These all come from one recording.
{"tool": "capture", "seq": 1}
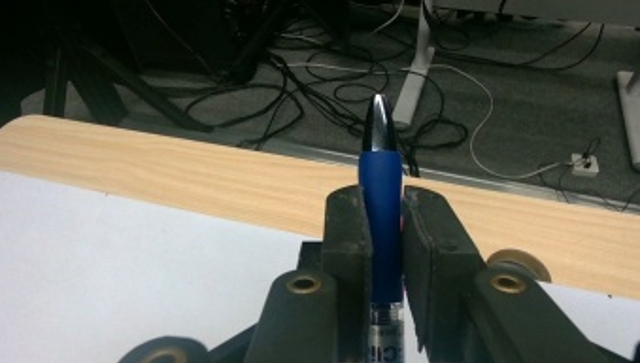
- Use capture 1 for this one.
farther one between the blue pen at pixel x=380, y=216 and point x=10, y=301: Point x=10, y=301.
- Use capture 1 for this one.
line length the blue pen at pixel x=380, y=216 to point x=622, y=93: 1.690 meters.
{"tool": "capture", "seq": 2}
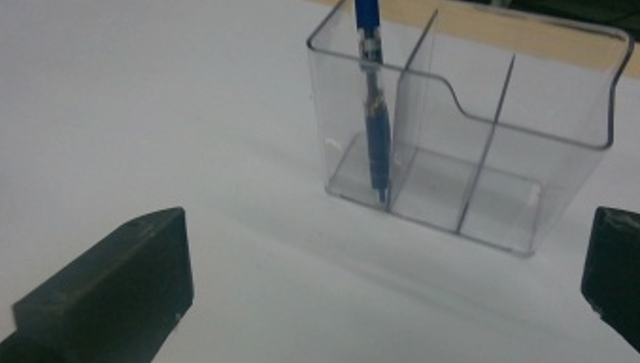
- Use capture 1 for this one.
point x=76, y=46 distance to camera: 1.267 meters.
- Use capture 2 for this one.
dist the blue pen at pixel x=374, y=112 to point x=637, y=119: 0.218 meters.
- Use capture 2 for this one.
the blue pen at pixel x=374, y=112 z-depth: 0.186 meters.
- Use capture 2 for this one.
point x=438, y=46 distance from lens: 0.212 meters.
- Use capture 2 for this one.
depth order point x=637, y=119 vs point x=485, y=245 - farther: Point x=637, y=119.
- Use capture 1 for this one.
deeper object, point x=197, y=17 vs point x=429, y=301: Point x=197, y=17.
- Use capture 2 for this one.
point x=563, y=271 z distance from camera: 0.210 meters.
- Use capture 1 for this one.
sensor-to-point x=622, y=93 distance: 1.381 meters.
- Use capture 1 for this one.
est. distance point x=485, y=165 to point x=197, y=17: 1.066 meters.
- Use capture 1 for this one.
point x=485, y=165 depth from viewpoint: 1.249 meters.
